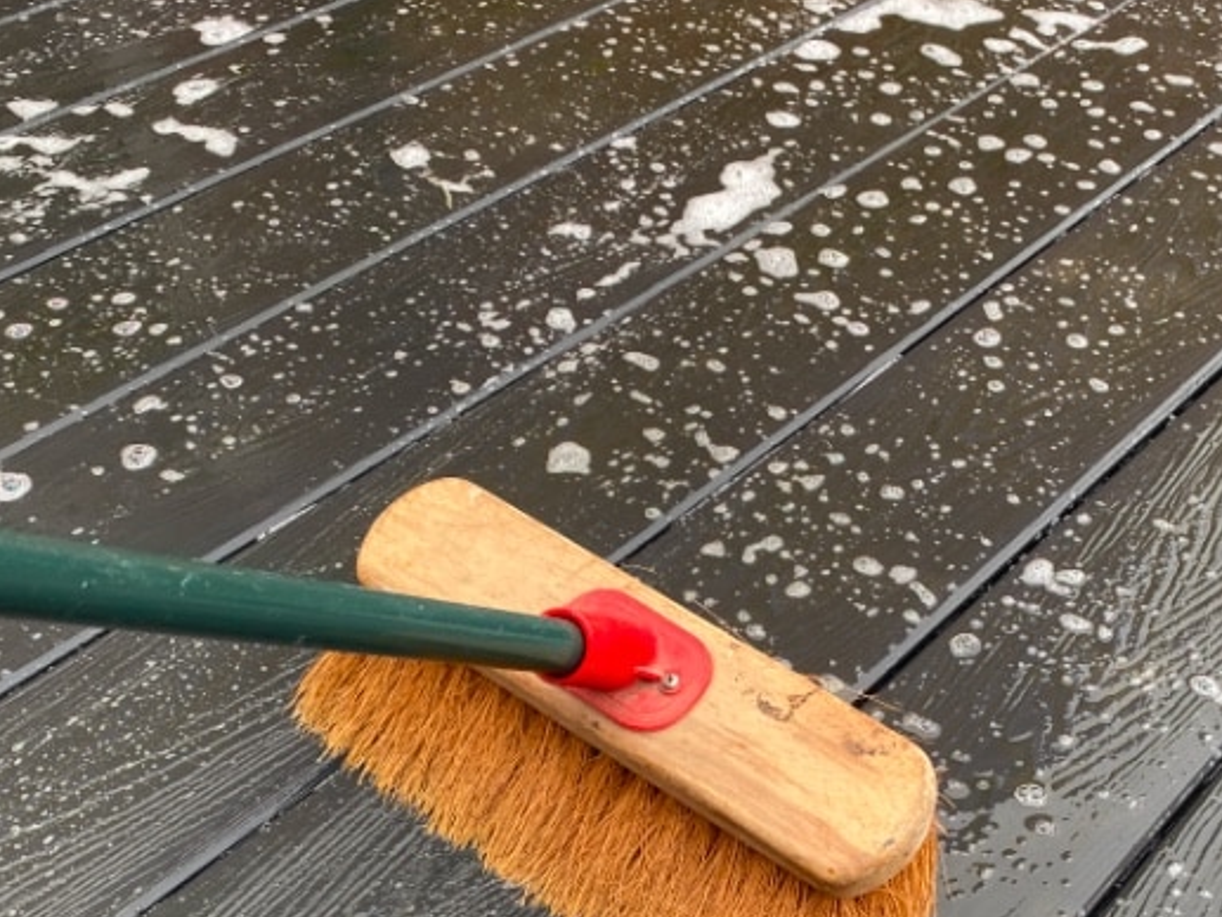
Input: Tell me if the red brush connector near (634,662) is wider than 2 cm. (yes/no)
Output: Yes
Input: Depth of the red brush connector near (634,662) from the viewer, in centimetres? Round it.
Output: Approximately 90 cm.
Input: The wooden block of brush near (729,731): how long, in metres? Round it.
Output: Looks like 0.27 m.
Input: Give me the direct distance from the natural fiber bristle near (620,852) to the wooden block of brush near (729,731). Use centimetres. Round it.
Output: It's about 8 cm.
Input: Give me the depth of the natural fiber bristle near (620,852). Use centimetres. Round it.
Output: 93 cm.
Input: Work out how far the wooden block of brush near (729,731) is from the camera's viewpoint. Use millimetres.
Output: About 898 mm.
